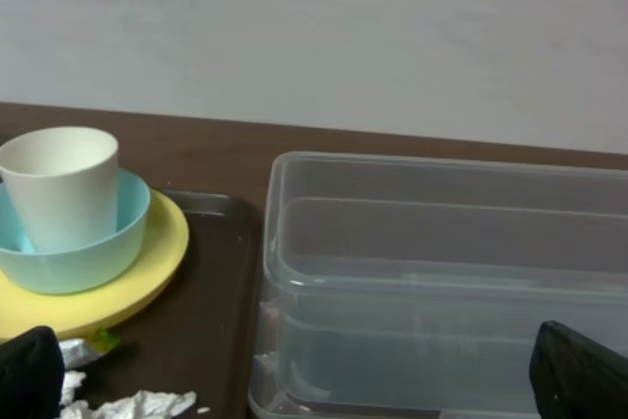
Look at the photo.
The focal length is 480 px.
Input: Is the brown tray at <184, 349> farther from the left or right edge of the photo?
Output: right
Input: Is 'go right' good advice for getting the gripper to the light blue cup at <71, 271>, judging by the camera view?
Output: no
